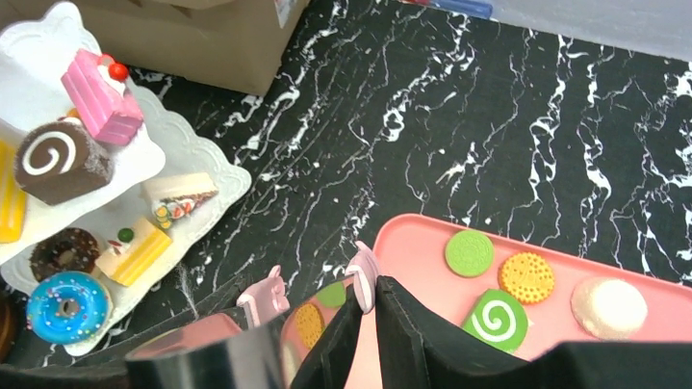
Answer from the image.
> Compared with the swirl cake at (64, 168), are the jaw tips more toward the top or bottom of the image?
bottom
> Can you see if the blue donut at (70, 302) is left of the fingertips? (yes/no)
yes
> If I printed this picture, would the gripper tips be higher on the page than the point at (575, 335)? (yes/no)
yes
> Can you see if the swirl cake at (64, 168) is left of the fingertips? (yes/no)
yes
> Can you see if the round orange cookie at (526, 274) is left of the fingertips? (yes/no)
no
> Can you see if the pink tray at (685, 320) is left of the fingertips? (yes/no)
no
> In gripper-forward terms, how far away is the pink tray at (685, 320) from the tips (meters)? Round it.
0.09 m
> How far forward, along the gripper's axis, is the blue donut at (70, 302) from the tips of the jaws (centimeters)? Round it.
12 cm
